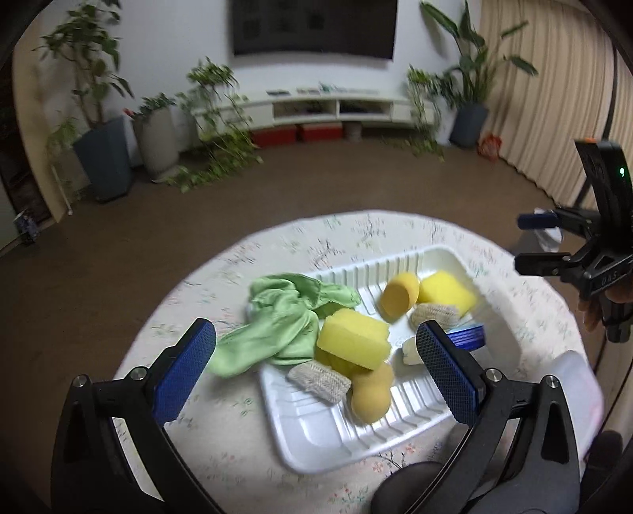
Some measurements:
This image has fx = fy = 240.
Relative to the camera, the point at column 400, row 384 sits at a depth of 21 cm.
Behind the point at column 263, row 326, at a greater camera distance, sits the point at column 402, row 292, by 8 cm.
From the viewpoint of this photo, the point at column 430, row 254 is 32 cm away.
From the lens, the point at column 468, row 226 is about 118 cm away.
